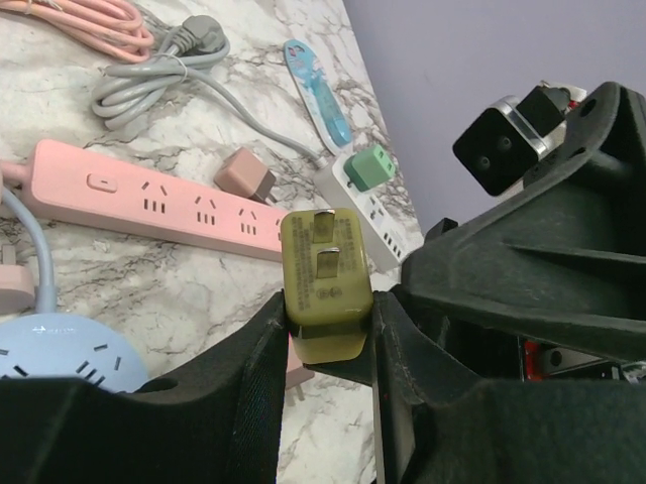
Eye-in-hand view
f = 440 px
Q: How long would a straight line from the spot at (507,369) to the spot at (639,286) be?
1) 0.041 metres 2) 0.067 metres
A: 2
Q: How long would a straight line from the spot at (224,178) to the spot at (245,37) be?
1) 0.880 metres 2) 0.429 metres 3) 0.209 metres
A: 3
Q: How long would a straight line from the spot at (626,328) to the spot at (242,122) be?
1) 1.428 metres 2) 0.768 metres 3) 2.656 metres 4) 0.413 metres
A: 4
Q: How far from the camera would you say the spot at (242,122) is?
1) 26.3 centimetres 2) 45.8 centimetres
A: 2
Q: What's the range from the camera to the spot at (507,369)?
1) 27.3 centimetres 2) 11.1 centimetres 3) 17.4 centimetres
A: 3
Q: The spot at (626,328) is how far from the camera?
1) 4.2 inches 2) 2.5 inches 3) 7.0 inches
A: 1
